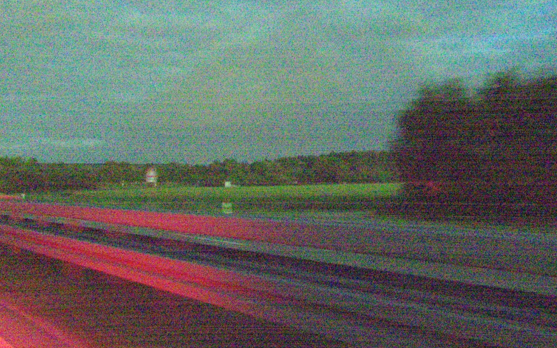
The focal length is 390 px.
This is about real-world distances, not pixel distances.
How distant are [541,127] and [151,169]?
70.6ft

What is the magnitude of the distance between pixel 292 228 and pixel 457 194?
7.78 m

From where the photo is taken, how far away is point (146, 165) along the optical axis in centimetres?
2541

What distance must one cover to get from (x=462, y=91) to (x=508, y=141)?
11.9ft

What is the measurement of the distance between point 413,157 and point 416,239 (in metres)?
5.86

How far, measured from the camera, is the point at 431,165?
64.2ft

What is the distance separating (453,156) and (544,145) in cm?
337

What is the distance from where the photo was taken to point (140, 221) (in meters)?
21.4

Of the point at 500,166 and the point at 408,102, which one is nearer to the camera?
the point at 500,166

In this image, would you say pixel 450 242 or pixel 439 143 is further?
pixel 439 143

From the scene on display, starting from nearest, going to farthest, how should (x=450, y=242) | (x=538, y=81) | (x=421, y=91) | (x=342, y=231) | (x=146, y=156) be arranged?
(x=450, y=242), (x=342, y=231), (x=538, y=81), (x=421, y=91), (x=146, y=156)

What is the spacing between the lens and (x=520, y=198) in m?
17.6

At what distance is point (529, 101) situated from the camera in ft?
57.1

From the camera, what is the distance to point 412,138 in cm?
1921

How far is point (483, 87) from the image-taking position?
18978mm

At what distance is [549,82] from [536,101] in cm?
95

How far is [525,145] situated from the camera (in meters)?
17.1

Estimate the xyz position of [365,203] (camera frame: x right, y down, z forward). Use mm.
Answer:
(6444, 2146, 29155)

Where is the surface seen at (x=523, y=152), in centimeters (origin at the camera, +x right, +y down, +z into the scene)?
(1007, -86, 1658)

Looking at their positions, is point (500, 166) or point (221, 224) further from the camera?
point (221, 224)

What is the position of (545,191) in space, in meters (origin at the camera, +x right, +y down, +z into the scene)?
(11.23, 0.73, 17.06)

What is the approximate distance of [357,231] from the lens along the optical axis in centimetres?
1611

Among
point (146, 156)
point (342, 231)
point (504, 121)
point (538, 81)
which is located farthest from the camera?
point (146, 156)
